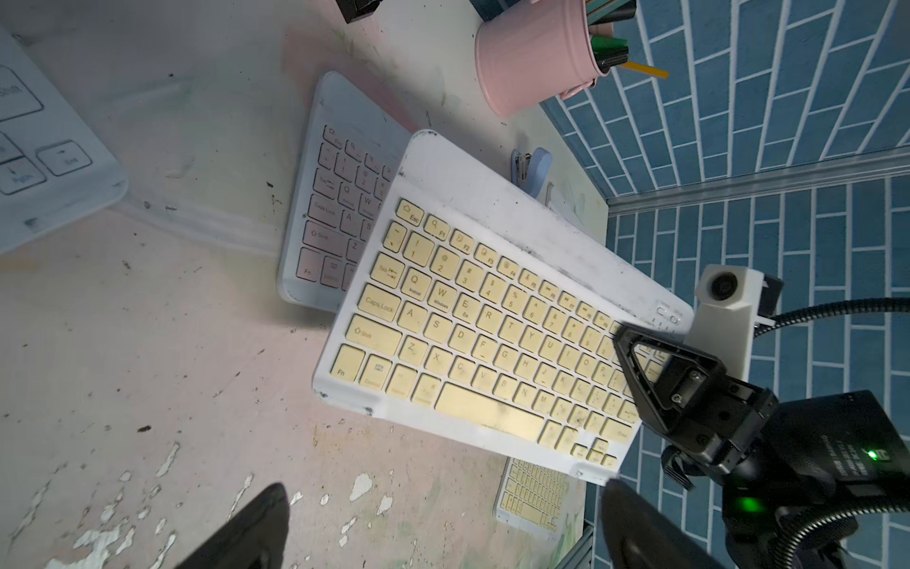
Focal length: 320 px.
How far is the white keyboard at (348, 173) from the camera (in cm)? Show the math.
True size ≈ 15.4 cm
Edge pixels: (319, 308), (366, 96)
Size in pixels = √((366 - 319)² + (308 - 96)²) = 217 px
Depth = focal length · true size / size in pixels = 320 · 15.4 / 217 = 22.7 cm
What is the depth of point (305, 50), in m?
0.209
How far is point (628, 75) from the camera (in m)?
0.448
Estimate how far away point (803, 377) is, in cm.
56.8
